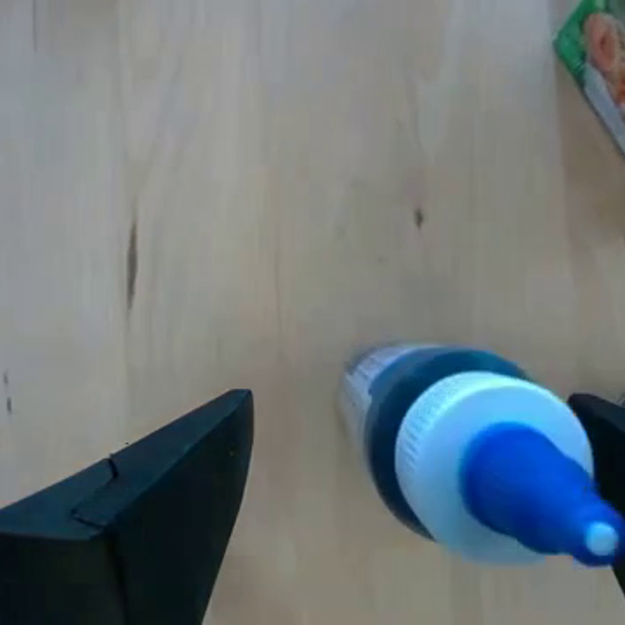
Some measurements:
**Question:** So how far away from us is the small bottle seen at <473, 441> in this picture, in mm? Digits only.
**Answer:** 78

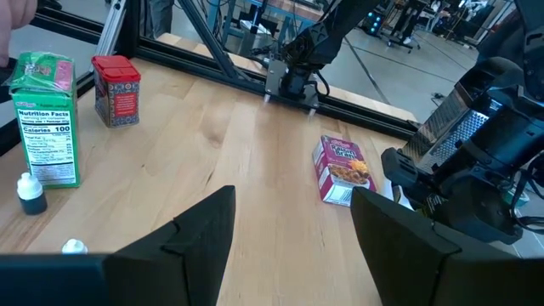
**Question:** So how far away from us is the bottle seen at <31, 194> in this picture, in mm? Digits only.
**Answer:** 259

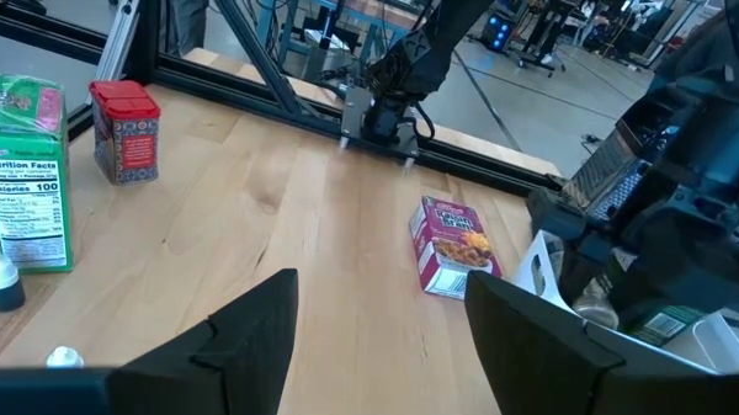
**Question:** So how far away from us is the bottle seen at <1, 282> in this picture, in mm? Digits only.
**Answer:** 259

